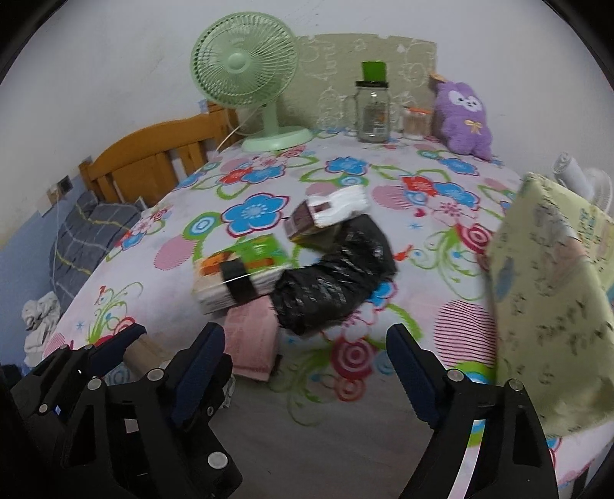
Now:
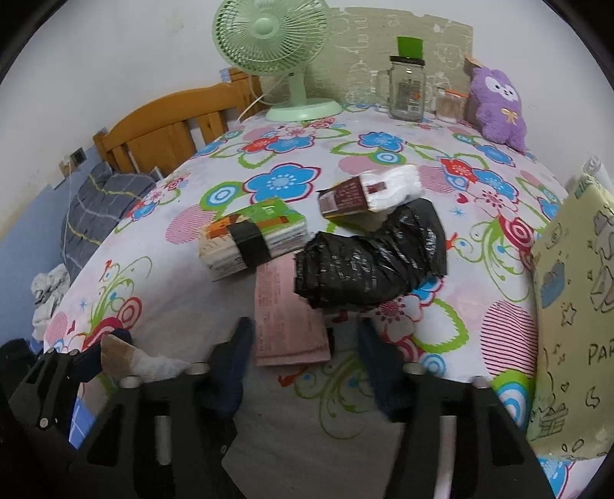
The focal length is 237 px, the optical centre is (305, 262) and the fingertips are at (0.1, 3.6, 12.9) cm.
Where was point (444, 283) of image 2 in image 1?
[397, 290]
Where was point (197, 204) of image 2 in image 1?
[181, 234]
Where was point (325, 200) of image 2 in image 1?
[288, 225]
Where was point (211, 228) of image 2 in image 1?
[205, 263]
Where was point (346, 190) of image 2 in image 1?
[299, 212]
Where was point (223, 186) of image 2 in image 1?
[203, 216]
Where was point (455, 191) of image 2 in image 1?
[414, 206]
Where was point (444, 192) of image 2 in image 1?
[402, 208]
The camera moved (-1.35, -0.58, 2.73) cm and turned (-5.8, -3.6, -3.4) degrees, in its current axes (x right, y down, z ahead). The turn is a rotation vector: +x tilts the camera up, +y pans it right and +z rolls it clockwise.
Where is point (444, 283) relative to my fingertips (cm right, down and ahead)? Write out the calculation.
In image 1: (397, 290)
Lens distortion: too large to triangulate
Estimated depth ≈ 13.9 cm
Right of the camera ≈ 9.3 cm
Down from the camera ≈ 1.4 cm
Offset = (right, down, depth) − fingertips = (9.3, 1.4, 13.9) − (0.1, 3.6, 12.9) = (9.2, -2.2, 1.0) cm
If I closed now, would that point be between the fingertips? no
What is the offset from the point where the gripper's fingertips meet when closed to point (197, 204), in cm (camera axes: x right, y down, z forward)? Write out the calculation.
In image 1: (181, 234)
Lens distortion: too large to triangulate
Estimated depth ≈ 23.8 cm
Right of the camera ≈ -12.0 cm
Down from the camera ≈ -6.5 cm
Offset = (right, down, depth) − fingertips = (-12.0, -6.5, 23.8) − (0.1, 3.6, 12.9) = (-12.1, -10.1, 10.9) cm
If I closed now, would that point be between the fingertips? no
